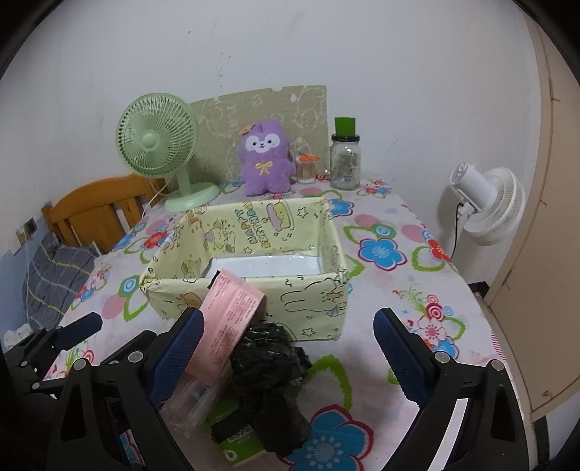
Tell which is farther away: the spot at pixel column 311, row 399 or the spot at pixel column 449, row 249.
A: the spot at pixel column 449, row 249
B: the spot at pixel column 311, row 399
A: the spot at pixel column 449, row 249
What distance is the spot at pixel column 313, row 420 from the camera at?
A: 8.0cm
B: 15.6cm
B: 15.6cm
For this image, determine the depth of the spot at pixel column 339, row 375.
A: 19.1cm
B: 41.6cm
A: 19.1cm
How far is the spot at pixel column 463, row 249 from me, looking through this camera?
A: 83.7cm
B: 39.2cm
A: 83.7cm
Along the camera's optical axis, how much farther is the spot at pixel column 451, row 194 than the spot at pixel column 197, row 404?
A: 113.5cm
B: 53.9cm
B: 53.9cm
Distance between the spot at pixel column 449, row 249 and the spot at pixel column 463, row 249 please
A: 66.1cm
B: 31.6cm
B: 31.6cm
